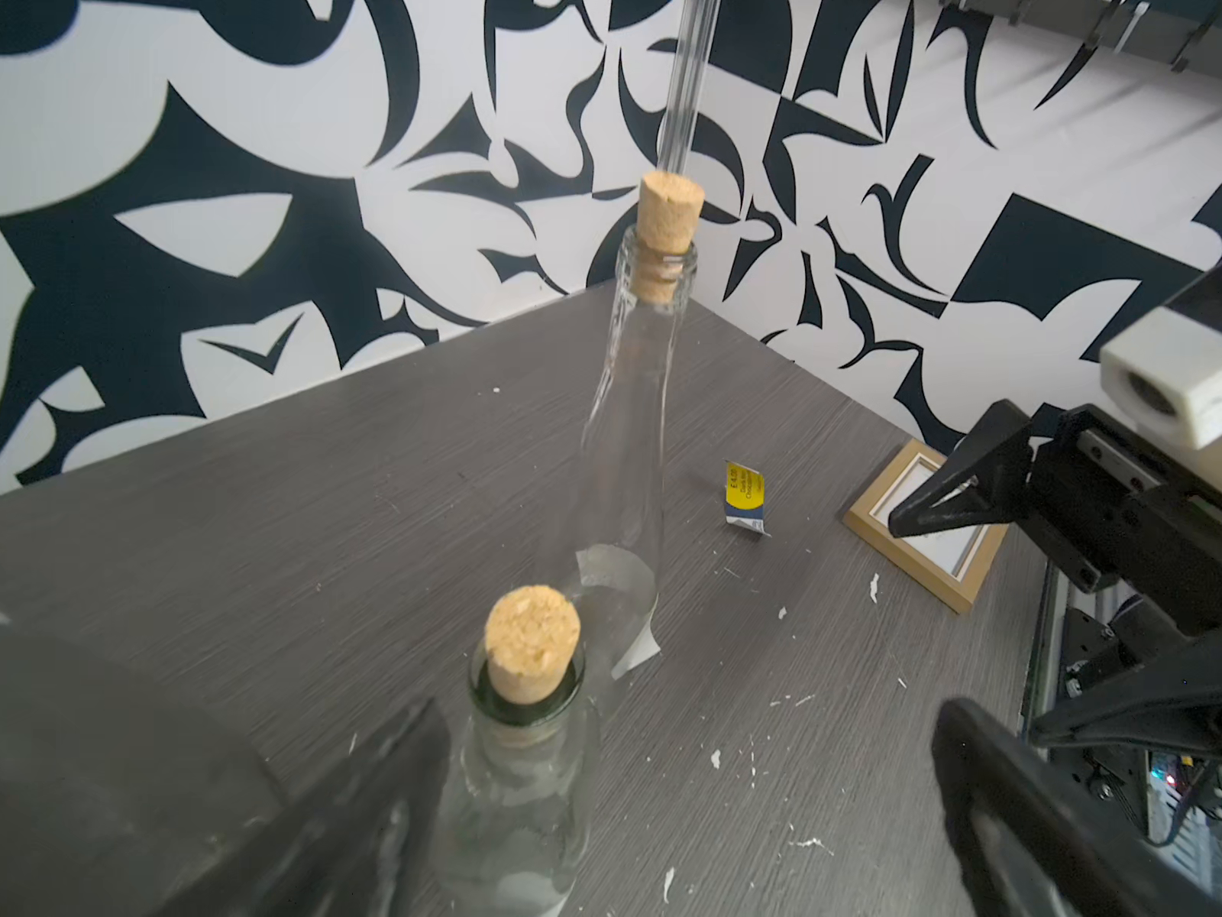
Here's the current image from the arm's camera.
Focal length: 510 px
depth of the yellow label at <745, 482>
(A) 55.0 centimeters
(B) 38.7 centimeters
Answer:
(A)
To grasp the cork at <531, 632>, what opening width is needed?
(A) 10.0 centimeters
(B) 4.6 centimeters
(C) 2.1 centimeters
Answer:
(C)
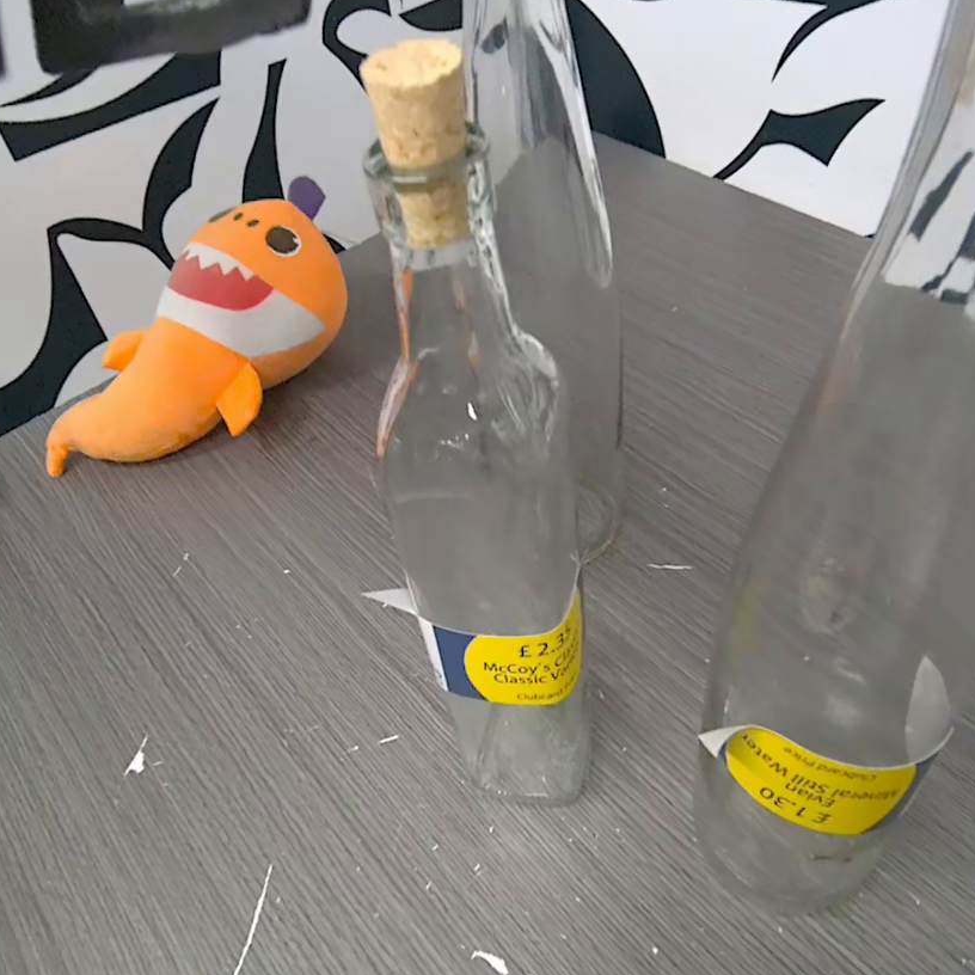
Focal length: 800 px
depth of the yellow label at <835, 797>
(A) 15.0 centimeters
(B) 23.8 centimeters
(C) 37.7 centimeters
(D) 9.4 centimeters
Answer:
(B)
To grasp the tall corked bottle at <477, 479>, what opening width is needed?
(A) 5.4 centimeters
(B) 8.8 centimeters
Answer:
(A)
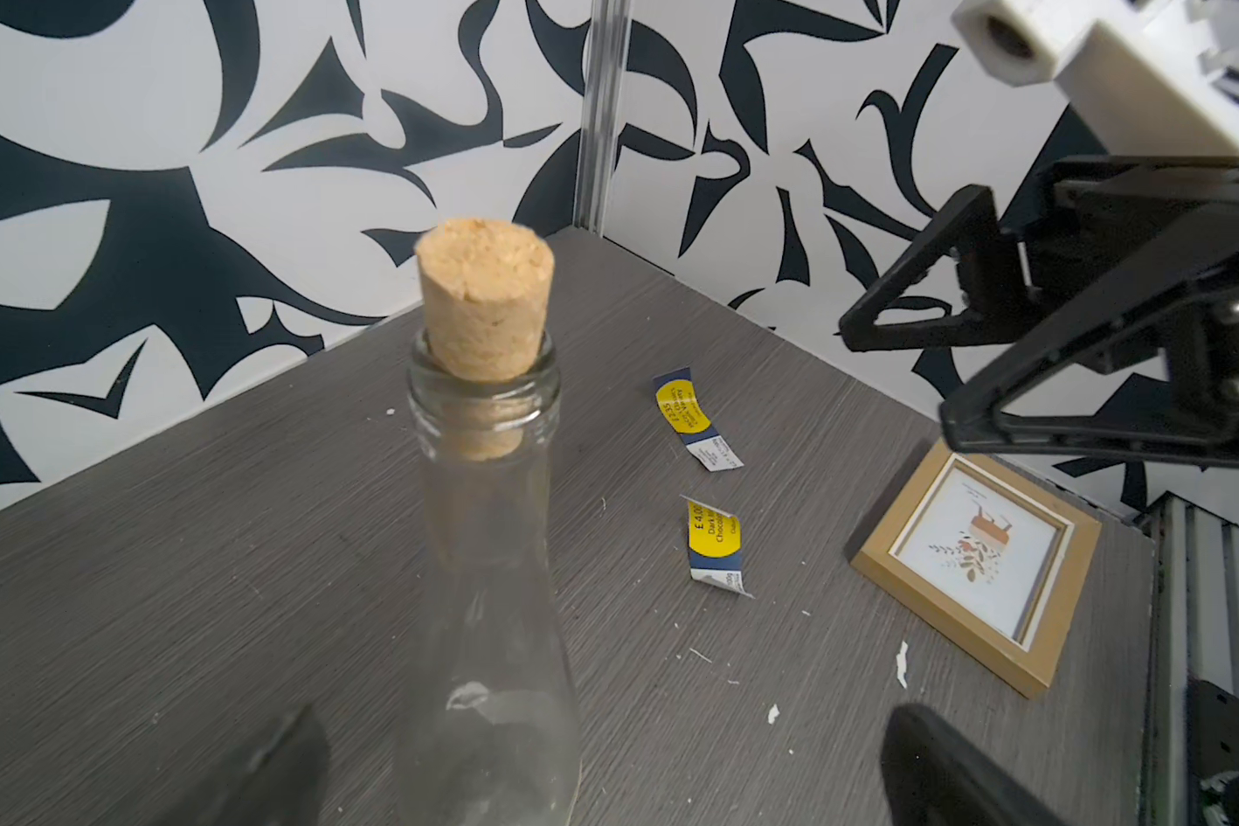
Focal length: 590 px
depth of the cork at <487, 264>
(A) 15.5 centimeters
(B) 9.4 centimeters
Answer:
(B)
